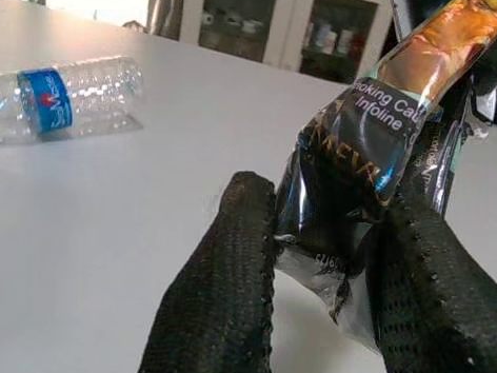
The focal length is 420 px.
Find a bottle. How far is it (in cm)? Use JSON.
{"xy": [83, 98], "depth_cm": 33.0}
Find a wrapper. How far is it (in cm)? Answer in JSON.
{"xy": [414, 102], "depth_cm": 7.5}
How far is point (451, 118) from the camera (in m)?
0.100
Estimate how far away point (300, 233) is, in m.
0.077
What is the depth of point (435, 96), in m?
0.077
